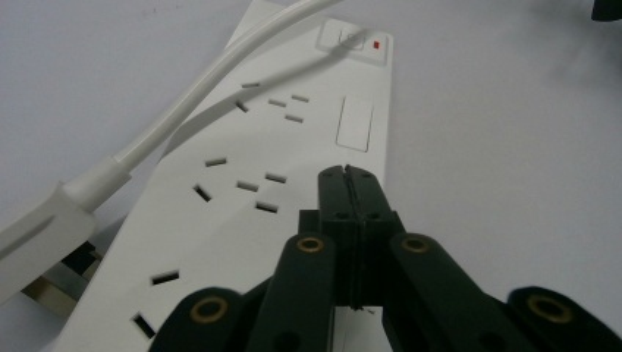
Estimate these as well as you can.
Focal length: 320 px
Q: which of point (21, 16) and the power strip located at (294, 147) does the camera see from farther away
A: point (21, 16)
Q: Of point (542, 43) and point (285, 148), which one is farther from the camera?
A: point (542, 43)
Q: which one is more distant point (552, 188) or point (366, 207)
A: point (552, 188)
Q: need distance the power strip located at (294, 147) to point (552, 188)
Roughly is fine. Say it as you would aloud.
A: fifteen centimetres
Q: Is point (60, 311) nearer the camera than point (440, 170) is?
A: yes
